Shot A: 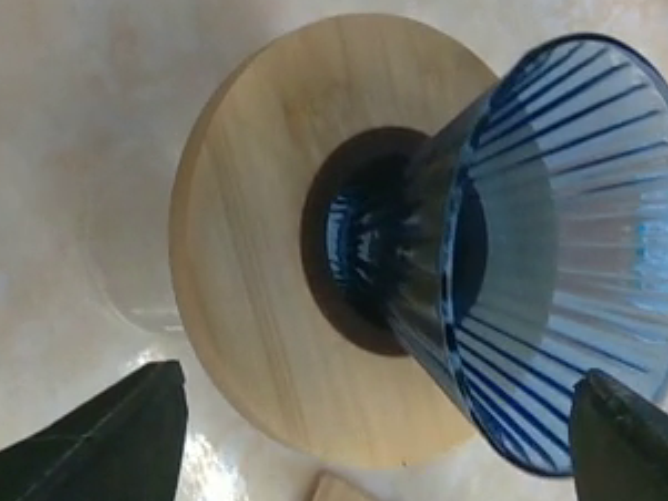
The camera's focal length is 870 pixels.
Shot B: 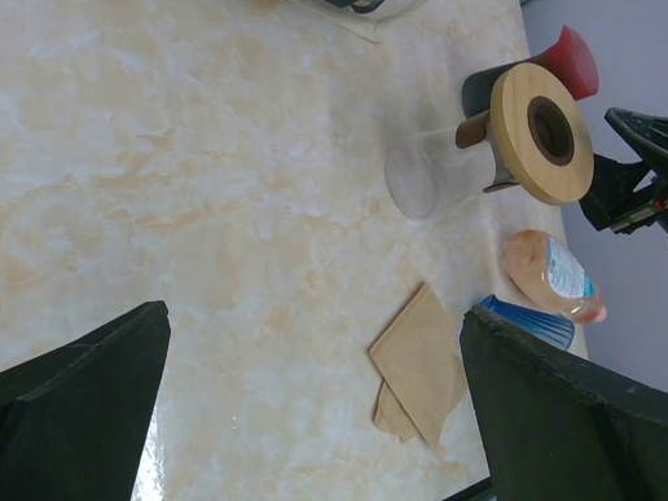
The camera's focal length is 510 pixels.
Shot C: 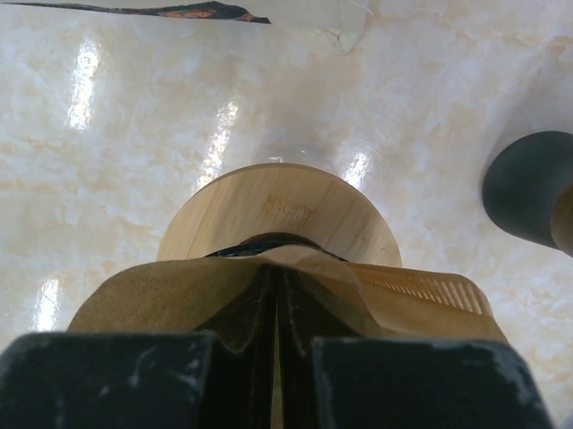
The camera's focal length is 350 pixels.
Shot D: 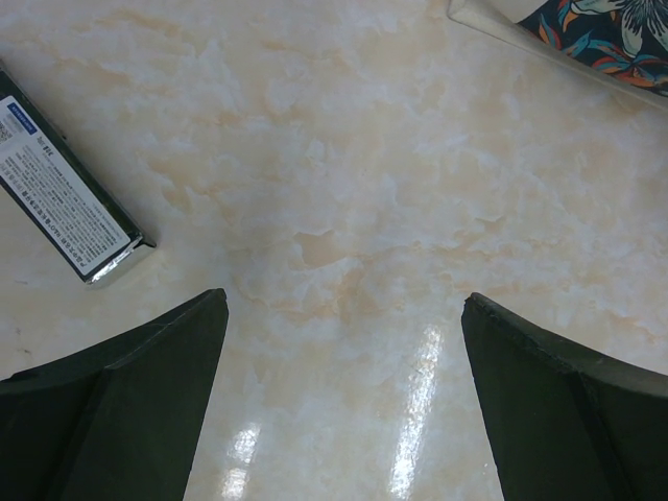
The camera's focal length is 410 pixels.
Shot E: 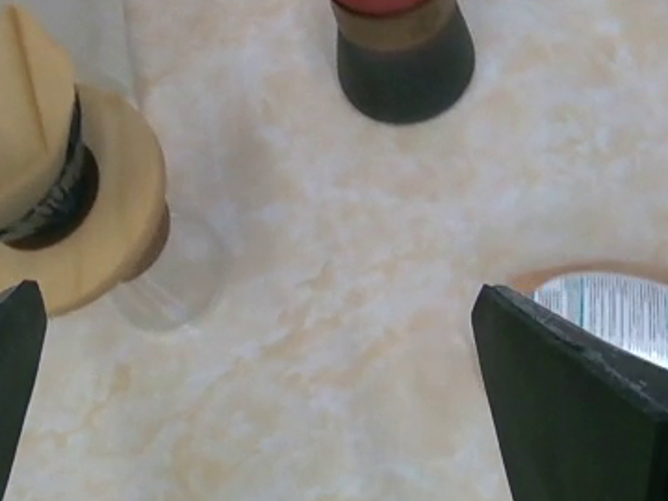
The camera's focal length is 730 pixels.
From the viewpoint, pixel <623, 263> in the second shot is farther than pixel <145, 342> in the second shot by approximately 64.7 centimeters.
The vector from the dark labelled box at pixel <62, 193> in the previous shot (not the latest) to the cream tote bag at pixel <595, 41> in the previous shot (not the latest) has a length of 39.2 centimeters.
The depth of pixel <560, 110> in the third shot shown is 27.7 centimeters.
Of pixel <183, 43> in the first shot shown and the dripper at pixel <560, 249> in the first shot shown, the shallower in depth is the dripper at pixel <560, 249> in the first shot shown.
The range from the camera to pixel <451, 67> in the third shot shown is 26.7 centimeters.
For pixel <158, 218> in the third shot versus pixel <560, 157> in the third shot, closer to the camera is pixel <560, 157> in the third shot.
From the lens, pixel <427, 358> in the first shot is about 18.9 centimeters away.
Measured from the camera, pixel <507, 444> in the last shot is 13.5 centimeters away.
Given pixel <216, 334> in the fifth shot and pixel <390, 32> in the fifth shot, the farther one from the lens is pixel <216, 334> in the fifth shot.
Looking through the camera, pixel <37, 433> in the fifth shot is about 45.3 centimeters away.
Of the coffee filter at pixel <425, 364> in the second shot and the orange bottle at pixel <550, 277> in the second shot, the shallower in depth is the coffee filter.
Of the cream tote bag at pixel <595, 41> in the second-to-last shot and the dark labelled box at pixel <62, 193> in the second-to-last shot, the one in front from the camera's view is the dark labelled box.
